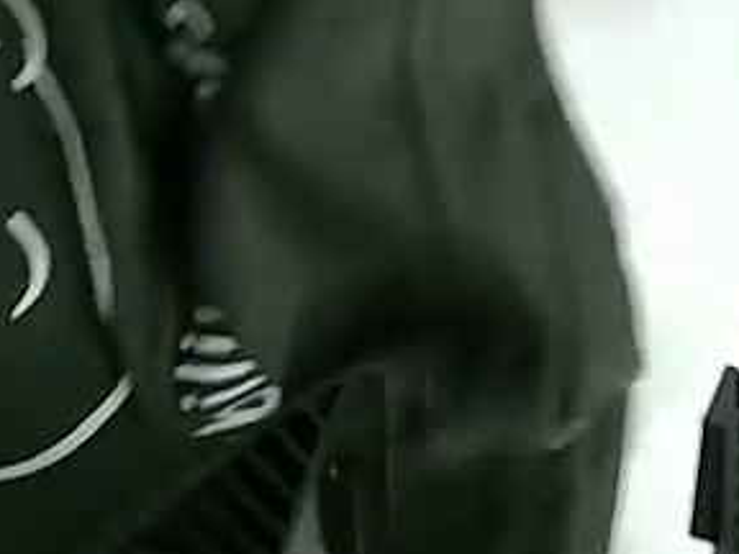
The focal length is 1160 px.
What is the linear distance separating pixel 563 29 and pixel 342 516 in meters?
0.114

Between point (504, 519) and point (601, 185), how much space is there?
6.7 centimetres

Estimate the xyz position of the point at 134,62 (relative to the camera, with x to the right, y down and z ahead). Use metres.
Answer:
(-0.040, -0.036, 0.199)

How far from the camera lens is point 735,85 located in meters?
0.208

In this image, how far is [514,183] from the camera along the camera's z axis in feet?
0.640

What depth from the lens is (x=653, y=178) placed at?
21.6 cm

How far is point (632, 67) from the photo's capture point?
0.207m

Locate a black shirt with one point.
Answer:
(370, 65)

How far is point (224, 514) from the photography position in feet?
0.358

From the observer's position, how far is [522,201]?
19.6 centimetres

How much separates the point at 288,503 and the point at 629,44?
0.126 m

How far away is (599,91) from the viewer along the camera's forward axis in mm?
210

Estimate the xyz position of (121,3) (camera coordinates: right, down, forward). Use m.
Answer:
(-0.041, -0.046, 0.195)

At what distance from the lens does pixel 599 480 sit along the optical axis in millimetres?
231
